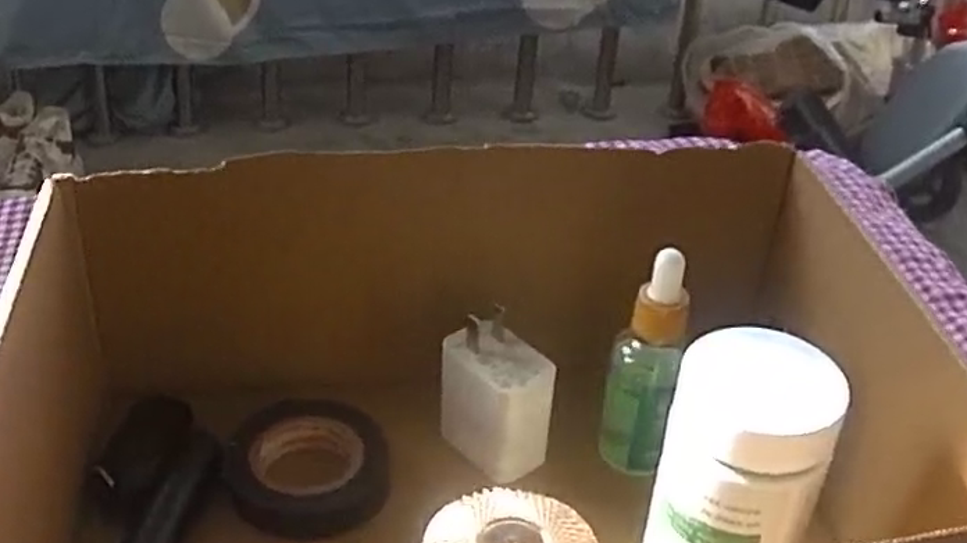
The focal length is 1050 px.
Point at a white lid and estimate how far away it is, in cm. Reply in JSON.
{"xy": [762, 397], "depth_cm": 29.9}
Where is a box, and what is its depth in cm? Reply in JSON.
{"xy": [243, 285], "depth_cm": 40.0}
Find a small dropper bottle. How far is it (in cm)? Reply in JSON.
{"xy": [645, 354], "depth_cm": 38.5}
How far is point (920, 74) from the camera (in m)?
1.153
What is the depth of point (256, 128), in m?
1.610
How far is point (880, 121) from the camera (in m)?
1.166
